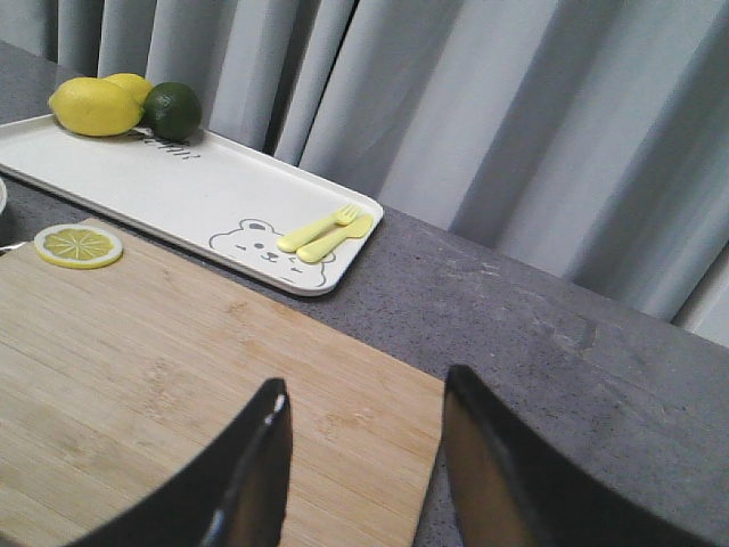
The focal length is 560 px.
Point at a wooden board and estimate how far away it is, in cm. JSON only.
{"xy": [132, 358], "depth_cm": 34.5}
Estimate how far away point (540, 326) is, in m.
0.583
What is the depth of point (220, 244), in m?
0.518
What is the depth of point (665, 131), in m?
0.637
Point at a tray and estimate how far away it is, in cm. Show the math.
Pixel: (209, 194)
Edge pixels: (25, 119), (356, 255)
Span in pixels = √((356 - 25)² + (255 - 119)²) = 358 px
Real span ≈ 36.8 cm
Depth = focal length × real span / span in pixels = 560 × 36.8 / 358 = 57.6 cm
